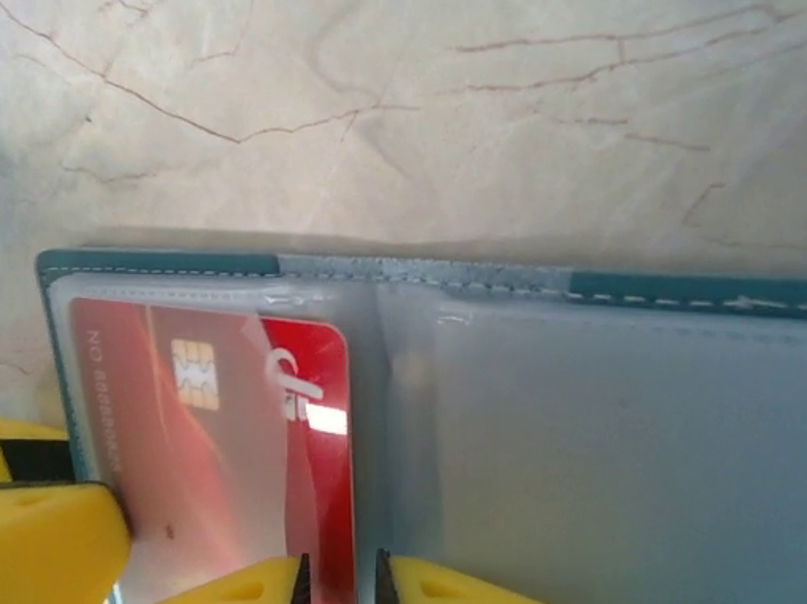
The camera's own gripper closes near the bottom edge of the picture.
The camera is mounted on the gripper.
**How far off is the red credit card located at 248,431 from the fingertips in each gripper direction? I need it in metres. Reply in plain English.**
Approximately 0.014 m to the left, 0.019 m up and 0.013 m forward.

